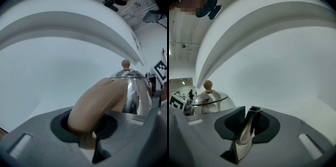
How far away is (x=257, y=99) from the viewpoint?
1.314ft

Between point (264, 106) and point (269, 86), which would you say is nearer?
point (269, 86)

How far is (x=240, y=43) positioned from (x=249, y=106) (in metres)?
0.618

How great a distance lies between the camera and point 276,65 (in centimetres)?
30.1

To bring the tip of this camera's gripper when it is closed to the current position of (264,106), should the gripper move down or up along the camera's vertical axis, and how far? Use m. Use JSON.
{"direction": "down", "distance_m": 0.139}

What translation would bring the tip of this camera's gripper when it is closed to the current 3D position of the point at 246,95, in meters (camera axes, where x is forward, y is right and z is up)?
(0.339, -0.042, -0.062)

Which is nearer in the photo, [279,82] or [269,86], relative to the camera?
[279,82]

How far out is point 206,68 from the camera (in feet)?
2.322

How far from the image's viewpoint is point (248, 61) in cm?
38.6

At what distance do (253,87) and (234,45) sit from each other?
0.479 meters

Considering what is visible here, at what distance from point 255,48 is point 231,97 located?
22.42 inches

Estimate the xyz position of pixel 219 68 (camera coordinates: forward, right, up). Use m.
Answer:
(0.590, -0.457, 0.208)

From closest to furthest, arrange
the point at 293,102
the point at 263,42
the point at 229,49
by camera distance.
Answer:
the point at 293,102
the point at 263,42
the point at 229,49

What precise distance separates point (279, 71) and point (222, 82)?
2.110 feet

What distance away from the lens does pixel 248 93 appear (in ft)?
1.415

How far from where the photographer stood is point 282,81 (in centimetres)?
29.9

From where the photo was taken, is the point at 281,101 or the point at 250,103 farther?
the point at 250,103

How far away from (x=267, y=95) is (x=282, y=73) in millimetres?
183

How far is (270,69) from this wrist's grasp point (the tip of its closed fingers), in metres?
0.297

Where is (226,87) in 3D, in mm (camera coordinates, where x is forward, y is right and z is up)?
(563, -316, -55)

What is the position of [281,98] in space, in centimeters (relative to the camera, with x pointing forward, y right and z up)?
(31.5, 20.7, -10.9)

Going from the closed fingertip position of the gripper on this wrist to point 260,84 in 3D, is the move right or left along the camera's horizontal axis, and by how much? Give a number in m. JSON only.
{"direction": "right", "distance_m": 0.074}

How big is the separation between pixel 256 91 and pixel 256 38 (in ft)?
1.463

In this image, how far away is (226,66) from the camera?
513 millimetres

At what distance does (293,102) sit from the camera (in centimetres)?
28.0

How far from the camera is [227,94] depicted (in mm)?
577

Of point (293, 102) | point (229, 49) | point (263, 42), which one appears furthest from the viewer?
point (229, 49)
